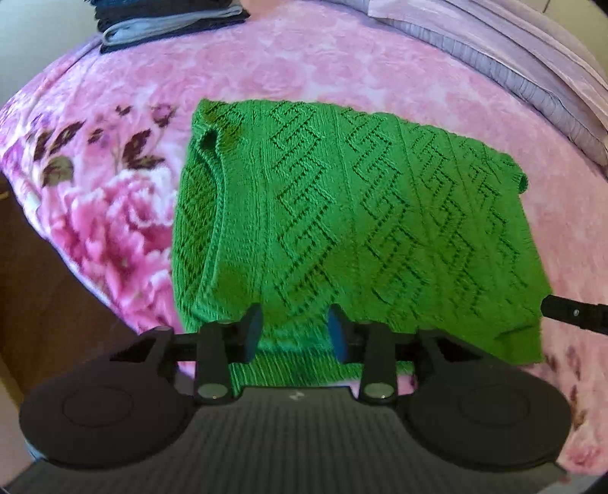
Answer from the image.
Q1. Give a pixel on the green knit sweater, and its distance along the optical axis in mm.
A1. (342, 212), 218 mm

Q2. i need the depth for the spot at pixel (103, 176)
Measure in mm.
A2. About 246 mm.

